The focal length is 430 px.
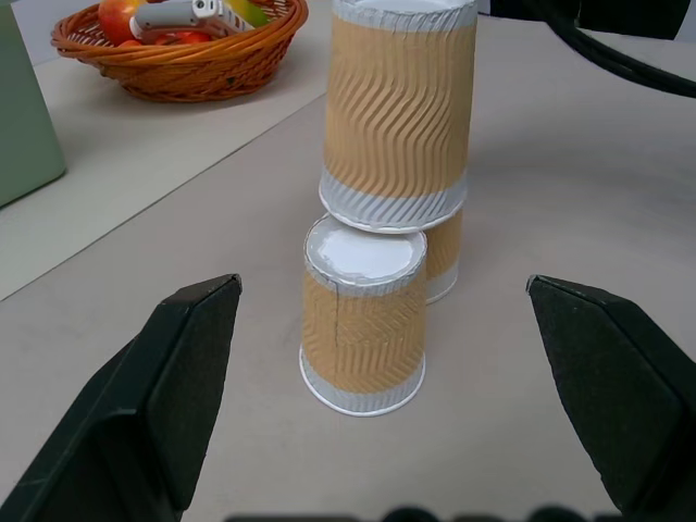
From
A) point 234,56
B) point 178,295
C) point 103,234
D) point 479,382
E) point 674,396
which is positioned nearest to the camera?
point 674,396

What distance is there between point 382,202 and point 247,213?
172 mm

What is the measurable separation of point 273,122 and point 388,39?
0.980 ft

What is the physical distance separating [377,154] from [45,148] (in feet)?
1.027

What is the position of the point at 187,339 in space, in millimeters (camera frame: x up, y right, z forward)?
(-13, -26, 71)

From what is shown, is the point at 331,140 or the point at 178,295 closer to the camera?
the point at 178,295

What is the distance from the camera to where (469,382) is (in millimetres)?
223

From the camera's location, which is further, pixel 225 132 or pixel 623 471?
pixel 225 132

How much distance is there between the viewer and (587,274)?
0.904 feet

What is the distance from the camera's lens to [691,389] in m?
0.060

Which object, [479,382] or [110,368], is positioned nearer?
[110,368]

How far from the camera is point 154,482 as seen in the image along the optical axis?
2.55 inches

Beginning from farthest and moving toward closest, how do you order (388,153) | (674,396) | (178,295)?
1. (388,153)
2. (178,295)
3. (674,396)

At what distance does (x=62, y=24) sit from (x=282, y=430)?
20.41 inches

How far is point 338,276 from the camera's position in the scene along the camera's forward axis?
0.567 ft

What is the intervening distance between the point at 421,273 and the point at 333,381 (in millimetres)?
66

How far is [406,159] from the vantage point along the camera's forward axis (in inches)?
6.78

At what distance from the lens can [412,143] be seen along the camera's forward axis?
16.8cm

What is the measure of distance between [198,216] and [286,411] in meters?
0.177

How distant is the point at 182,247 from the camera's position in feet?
0.991

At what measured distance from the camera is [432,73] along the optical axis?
0.514ft

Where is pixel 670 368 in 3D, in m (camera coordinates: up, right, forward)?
(-0.016, 0.049, 0.064)

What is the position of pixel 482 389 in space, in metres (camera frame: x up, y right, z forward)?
(-0.066, 0.069, 0.220)
